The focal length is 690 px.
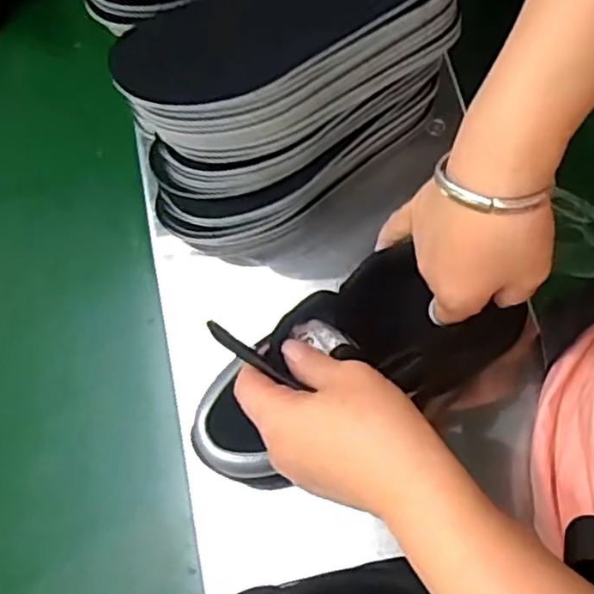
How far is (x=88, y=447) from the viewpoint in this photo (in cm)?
50.0

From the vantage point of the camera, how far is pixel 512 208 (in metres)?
0.290

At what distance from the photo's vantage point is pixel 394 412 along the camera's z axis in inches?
11.21

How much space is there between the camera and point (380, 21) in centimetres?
39.5

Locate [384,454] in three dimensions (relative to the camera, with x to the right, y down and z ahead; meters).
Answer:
(0.036, 0.064, 0.272)

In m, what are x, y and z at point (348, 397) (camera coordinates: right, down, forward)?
(0.023, 0.043, 0.287)

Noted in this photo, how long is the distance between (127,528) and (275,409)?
0.215 metres

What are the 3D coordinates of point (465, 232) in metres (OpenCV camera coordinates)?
(0.078, -0.029, 0.308)

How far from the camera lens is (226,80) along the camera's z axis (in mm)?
395

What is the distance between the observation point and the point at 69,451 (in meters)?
0.500

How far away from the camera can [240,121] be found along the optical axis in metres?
0.405

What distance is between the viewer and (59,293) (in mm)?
540

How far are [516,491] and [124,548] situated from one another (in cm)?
26.7

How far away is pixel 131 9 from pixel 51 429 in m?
0.279

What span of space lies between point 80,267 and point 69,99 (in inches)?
5.57

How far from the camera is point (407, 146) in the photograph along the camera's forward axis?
504mm

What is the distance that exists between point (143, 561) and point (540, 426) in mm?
268

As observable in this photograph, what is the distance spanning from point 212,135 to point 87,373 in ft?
0.681
